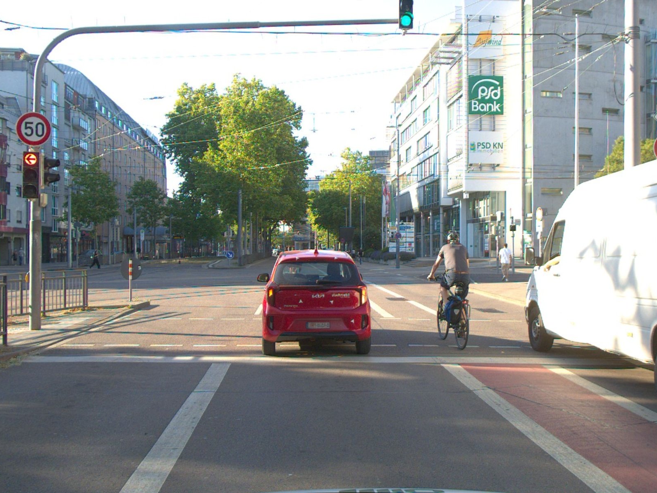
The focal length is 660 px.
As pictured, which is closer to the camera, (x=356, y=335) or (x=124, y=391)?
(x=124, y=391)

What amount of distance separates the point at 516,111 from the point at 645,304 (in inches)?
2451

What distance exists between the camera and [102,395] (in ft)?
23.2

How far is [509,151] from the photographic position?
65.8 meters

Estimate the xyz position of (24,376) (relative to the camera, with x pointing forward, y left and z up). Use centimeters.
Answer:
(820, 367, -149)

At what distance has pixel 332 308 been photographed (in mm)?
9225

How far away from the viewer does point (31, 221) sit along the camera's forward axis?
256 ft

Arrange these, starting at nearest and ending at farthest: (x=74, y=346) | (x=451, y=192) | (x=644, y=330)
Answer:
(x=644, y=330), (x=74, y=346), (x=451, y=192)

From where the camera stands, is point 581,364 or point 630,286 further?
point 581,364

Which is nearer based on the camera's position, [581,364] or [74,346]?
[581,364]

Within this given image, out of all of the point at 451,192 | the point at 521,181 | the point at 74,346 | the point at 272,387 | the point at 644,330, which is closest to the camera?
the point at 644,330

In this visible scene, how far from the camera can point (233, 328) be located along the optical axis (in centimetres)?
1298

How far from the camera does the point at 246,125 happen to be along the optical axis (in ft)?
207

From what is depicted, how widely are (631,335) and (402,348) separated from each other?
373cm

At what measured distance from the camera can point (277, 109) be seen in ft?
260

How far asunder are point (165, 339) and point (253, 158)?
2029 inches

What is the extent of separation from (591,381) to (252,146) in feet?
180

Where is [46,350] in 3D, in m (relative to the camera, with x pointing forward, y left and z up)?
(10.12, 4.21, -1.48)

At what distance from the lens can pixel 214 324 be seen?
535 inches

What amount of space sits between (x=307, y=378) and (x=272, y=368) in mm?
873

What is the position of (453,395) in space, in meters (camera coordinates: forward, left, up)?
(7.05, -1.34, -1.52)

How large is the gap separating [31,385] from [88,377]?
2.14 feet

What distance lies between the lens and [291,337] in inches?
362
